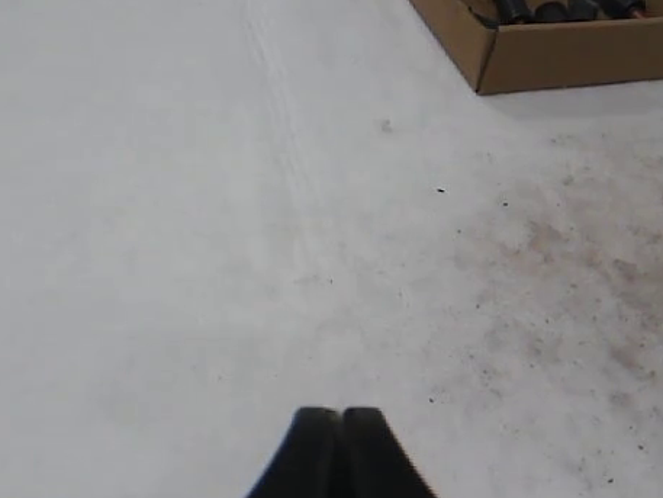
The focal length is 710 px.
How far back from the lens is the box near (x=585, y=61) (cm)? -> 40.8cm.
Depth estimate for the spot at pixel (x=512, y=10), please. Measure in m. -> 0.453m.
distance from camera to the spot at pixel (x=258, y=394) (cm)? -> 25.0cm.
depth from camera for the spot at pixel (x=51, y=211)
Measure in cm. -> 30.5cm.
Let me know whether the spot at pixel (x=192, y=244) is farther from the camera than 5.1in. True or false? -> True.
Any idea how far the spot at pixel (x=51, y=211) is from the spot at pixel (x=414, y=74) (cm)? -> 21.6cm.
